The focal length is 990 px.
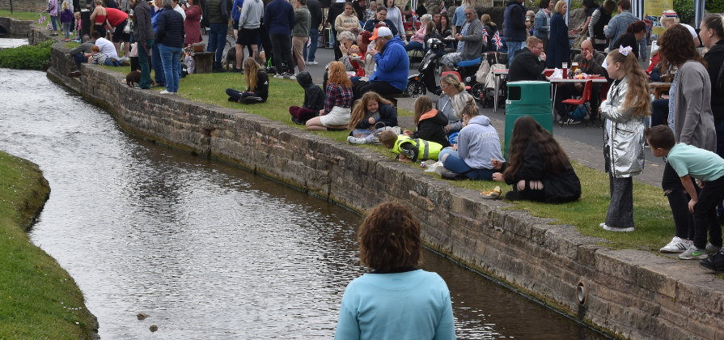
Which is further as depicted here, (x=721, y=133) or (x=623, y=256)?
(x=721, y=133)

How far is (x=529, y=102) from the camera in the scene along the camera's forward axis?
11.1 m

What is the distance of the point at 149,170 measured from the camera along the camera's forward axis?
15.2 m

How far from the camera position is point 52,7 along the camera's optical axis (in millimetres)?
39667

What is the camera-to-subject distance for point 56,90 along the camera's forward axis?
26108 millimetres

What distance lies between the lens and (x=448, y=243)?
10.2 m

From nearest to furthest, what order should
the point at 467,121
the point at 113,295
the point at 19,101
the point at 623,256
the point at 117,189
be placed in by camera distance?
the point at 623,256
the point at 113,295
the point at 467,121
the point at 117,189
the point at 19,101

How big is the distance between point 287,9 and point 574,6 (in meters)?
13.3

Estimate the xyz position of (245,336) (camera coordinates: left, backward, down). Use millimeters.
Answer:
(910, -7697, 1299)

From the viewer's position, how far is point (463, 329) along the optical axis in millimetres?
7921

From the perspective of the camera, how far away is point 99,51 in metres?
25.0

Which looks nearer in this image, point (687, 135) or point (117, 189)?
point (687, 135)

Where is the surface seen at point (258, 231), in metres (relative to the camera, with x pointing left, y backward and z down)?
(1.19, -11.34, 0.71)

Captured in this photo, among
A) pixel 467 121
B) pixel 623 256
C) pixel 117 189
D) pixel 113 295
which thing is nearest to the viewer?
pixel 623 256

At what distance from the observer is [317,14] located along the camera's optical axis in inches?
981

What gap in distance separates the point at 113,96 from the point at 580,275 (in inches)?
608

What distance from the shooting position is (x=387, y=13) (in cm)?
2230

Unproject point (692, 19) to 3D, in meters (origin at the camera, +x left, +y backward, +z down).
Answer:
(-8.46, -25.43, -3.87)

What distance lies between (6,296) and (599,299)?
4524mm

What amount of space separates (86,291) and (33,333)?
212 cm

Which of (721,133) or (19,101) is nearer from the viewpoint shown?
(721,133)

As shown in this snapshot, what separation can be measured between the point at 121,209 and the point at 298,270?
3676 mm

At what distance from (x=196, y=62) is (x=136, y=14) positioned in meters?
4.30
